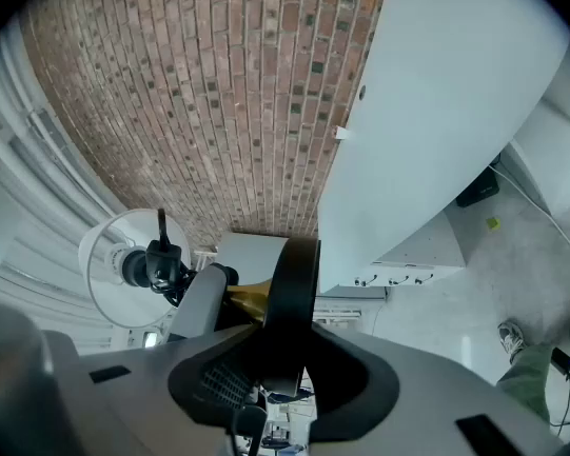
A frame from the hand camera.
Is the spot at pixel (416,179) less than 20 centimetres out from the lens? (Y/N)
N
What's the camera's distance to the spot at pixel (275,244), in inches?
52.7 inches
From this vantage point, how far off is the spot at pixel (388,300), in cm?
116.7 centimetres
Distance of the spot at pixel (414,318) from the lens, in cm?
83.7 centimetres
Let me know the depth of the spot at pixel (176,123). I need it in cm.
64.2 centimetres
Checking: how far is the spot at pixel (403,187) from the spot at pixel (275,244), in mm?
1128 millimetres
